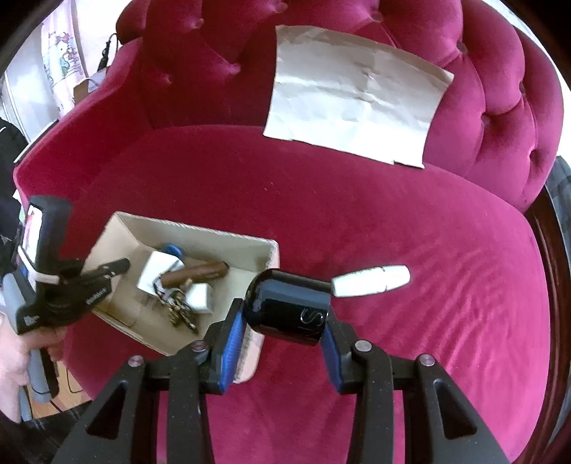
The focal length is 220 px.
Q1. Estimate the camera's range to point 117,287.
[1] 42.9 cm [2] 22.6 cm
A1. [2] 22.6 cm

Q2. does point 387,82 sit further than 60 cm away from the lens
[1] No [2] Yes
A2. [1] No

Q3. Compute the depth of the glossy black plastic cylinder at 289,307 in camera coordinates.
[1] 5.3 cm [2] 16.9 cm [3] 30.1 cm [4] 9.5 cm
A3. [4] 9.5 cm

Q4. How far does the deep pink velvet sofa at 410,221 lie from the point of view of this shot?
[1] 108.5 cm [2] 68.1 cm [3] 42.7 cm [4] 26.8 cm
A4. [4] 26.8 cm

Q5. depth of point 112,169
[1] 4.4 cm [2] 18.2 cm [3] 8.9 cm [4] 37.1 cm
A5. [4] 37.1 cm

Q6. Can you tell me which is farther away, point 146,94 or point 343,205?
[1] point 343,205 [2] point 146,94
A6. [2] point 146,94

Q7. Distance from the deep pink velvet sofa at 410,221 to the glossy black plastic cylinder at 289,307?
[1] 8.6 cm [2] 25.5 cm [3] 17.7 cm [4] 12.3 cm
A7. [2] 25.5 cm

